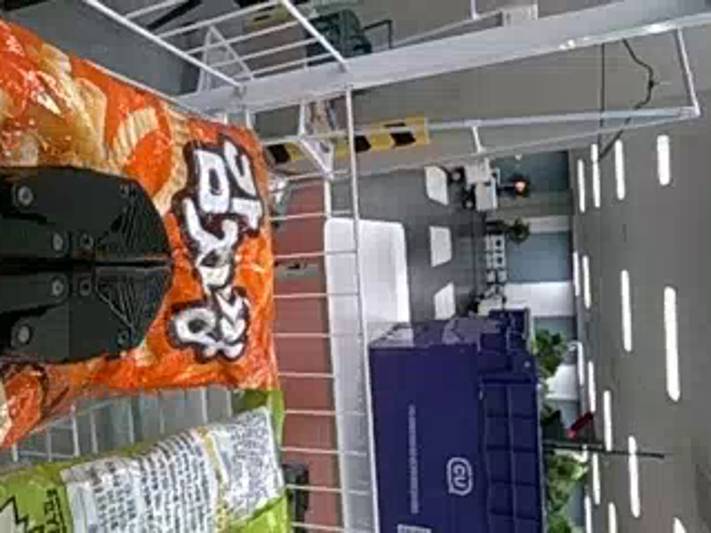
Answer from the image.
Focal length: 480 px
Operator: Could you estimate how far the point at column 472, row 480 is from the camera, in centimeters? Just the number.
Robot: 92.8
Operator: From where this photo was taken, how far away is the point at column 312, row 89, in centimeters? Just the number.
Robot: 32.6
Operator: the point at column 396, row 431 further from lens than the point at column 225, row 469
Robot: Yes
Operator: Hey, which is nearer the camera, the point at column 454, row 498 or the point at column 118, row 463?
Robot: point at column 118, row 463
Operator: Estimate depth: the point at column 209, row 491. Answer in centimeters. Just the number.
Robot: 22.3
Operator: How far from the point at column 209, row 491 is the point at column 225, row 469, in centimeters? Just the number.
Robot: 1.4
